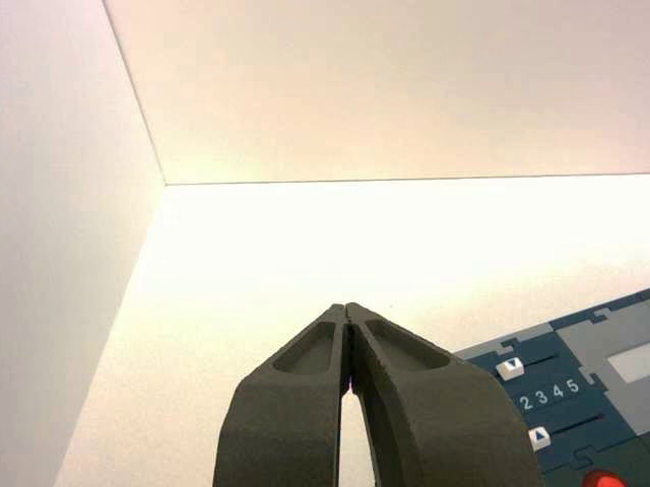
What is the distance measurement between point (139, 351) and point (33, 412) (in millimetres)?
125

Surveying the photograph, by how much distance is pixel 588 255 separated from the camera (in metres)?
0.548

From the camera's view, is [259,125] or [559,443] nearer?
[559,443]

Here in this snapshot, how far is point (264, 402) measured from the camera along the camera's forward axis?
7.7 cm

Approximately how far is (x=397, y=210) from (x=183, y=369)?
35.0 centimetres

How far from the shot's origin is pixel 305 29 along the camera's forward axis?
525 mm

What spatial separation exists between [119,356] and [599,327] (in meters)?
0.498

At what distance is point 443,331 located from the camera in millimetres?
491

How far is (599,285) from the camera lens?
51.5 centimetres

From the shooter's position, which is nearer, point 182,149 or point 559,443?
point 559,443

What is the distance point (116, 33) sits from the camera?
0.527 meters

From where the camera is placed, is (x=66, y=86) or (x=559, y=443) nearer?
(x=559, y=443)

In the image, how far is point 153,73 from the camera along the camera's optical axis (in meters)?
0.564

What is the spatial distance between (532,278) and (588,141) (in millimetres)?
248

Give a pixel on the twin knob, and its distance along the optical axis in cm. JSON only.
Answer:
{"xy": [510, 368], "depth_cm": 36.7}

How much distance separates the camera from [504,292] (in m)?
0.519

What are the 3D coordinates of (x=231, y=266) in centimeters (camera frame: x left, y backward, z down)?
(12.3, -57.4, 3.0)

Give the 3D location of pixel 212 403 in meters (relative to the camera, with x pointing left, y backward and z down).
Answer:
(0.117, -0.455, 0.167)
